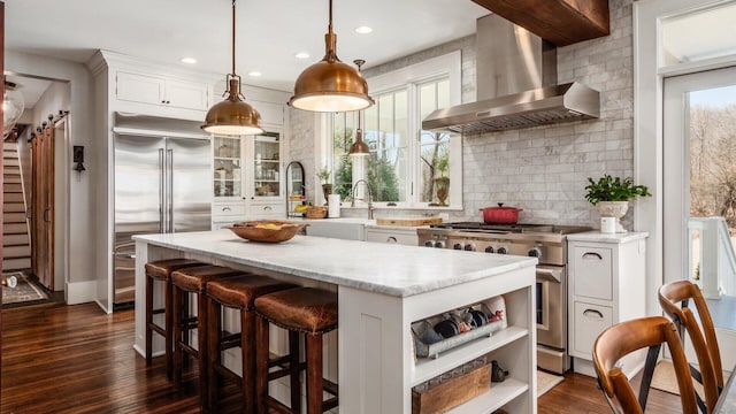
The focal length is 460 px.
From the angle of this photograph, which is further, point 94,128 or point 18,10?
point 94,128

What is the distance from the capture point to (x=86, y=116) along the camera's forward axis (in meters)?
5.28

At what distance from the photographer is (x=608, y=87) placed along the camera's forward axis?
3432mm

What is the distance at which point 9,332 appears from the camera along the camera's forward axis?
4.07m

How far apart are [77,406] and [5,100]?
1842mm

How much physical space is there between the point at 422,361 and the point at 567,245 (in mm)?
1746

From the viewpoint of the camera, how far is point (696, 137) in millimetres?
3123

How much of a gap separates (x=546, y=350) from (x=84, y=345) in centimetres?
358

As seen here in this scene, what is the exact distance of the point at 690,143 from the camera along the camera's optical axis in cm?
315

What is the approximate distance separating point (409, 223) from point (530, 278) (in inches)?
84.8

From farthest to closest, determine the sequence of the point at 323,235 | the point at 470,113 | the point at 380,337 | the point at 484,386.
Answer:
the point at 323,235 → the point at 470,113 → the point at 484,386 → the point at 380,337

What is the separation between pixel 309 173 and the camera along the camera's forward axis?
6309 millimetres

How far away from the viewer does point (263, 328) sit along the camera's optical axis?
2125 millimetres

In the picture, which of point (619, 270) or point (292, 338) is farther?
point (619, 270)

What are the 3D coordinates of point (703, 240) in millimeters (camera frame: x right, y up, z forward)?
(2291, -232, 3117)

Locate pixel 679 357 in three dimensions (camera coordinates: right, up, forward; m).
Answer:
(0.75, -0.36, 1.10)

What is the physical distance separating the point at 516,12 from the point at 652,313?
230cm

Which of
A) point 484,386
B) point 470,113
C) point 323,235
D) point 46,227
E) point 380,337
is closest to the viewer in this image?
point 380,337

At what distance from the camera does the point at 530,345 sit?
2.15 m

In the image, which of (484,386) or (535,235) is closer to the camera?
(484,386)

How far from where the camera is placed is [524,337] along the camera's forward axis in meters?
2.15

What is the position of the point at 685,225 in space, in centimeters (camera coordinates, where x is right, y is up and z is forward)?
(221, -13, 318)

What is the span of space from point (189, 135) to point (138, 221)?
1123 millimetres
